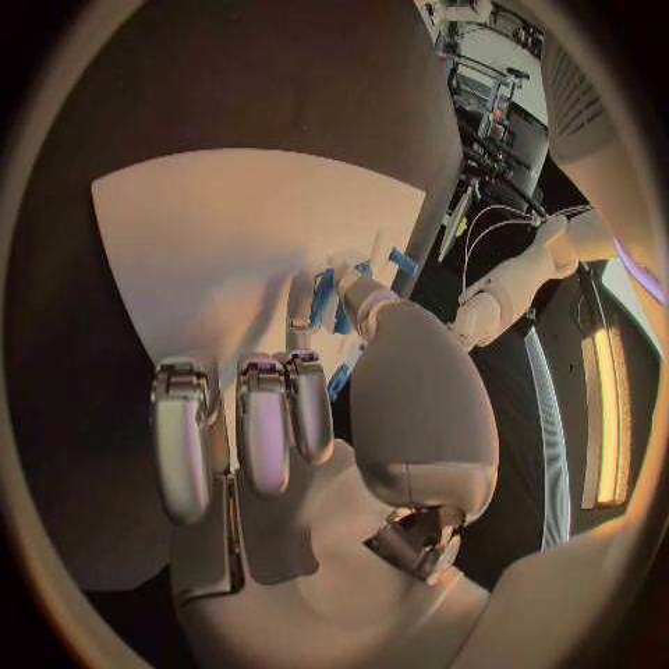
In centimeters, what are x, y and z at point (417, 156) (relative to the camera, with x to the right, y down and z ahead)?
(11.9, -19.4, 19.9)

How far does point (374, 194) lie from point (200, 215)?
0.158 meters

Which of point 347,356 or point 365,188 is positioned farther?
point 347,356

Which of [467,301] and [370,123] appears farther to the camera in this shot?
[467,301]

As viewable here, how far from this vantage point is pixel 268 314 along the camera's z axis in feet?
0.454

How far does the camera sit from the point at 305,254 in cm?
13.8

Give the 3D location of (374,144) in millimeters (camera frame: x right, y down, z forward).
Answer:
(38, -132, 130)

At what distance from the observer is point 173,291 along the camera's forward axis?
0.239 feet

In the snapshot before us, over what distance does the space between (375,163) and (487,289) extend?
36.5 centimetres

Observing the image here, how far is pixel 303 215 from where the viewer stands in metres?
0.117

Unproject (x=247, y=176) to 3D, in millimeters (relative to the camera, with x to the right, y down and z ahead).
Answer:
(-41, -62, 76)

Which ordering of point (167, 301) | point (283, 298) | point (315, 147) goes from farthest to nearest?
point (283, 298) → point (315, 147) → point (167, 301)

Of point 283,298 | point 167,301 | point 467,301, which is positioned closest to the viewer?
point 167,301

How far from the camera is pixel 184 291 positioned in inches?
3.07

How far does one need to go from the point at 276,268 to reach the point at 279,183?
1.79 inches

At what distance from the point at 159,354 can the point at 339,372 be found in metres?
0.329

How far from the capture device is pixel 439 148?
0.245m

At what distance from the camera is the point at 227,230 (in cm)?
8.3

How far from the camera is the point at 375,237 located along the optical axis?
21.2 centimetres

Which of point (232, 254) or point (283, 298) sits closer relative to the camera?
point (232, 254)

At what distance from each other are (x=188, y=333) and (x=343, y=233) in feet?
0.448

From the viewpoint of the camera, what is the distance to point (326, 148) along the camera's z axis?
0.332ft

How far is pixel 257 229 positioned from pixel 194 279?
0.041m
